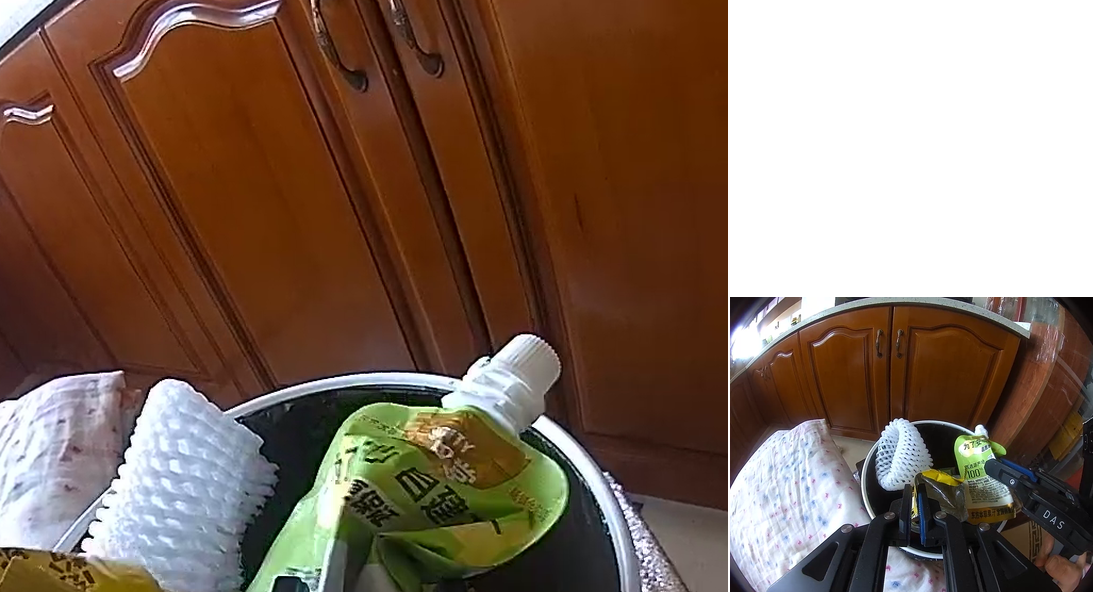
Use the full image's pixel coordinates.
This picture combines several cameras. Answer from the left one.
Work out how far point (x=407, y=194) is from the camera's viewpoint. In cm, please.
The depth is 56.4cm.
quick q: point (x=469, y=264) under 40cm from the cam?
No
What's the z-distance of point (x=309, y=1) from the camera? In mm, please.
Depth: 487mm.
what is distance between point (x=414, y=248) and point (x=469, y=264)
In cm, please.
My estimate is 5.4cm.
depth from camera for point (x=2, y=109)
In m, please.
I'd estimate 0.816m.
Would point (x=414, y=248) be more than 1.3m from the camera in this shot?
No
